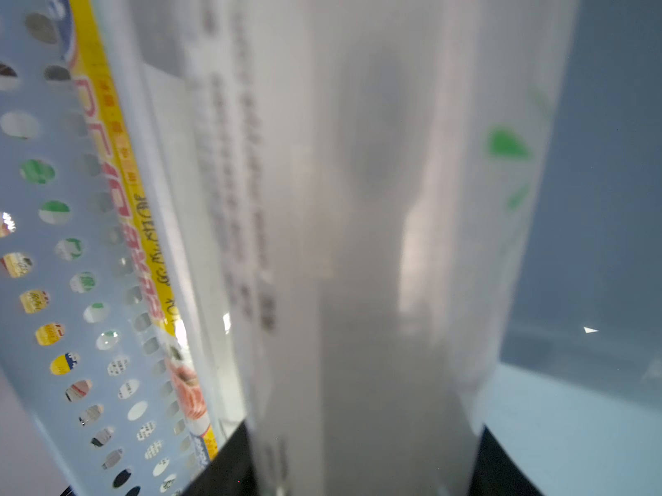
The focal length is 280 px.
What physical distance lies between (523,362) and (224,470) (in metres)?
0.094

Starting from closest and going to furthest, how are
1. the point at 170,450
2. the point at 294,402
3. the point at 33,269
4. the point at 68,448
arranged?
1. the point at 294,402
2. the point at 33,269
3. the point at 68,448
4. the point at 170,450

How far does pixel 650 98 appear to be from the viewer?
5.4 centimetres

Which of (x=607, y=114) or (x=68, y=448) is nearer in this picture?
(x=607, y=114)

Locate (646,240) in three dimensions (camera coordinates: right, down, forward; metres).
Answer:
(0.080, -0.002, 0.063)

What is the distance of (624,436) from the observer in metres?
0.082

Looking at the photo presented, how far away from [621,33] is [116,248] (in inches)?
7.38

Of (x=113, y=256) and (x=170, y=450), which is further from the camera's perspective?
(x=170, y=450)

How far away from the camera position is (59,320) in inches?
5.03

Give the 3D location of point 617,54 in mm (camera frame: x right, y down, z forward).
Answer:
(64, -40, 55)

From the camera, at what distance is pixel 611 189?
0.063m

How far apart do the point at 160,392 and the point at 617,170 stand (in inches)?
8.65

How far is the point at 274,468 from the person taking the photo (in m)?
0.065

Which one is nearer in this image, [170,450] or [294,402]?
[294,402]

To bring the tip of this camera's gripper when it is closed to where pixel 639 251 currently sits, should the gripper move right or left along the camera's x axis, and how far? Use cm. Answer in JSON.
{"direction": "right", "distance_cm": 7.0}

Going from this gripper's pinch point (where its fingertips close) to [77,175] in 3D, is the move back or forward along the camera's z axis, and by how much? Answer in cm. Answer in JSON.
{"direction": "forward", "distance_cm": 2.7}

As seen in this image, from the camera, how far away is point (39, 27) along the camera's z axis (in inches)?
3.86

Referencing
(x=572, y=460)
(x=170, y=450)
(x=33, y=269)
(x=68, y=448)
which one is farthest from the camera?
(x=170, y=450)

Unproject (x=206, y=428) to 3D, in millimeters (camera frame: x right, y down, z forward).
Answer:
(-64, 88, 154)

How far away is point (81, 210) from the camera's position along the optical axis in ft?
0.414

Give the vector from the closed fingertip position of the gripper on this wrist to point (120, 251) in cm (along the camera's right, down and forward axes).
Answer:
(-10.7, -4.7, 4.5)

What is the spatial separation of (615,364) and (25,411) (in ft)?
0.712

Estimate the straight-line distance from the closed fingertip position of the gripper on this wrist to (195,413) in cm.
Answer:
10.2

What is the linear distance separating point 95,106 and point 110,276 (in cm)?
7.2

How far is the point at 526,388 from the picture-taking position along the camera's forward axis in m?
0.094

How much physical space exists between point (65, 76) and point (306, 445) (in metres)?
0.142

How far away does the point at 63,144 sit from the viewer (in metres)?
0.117
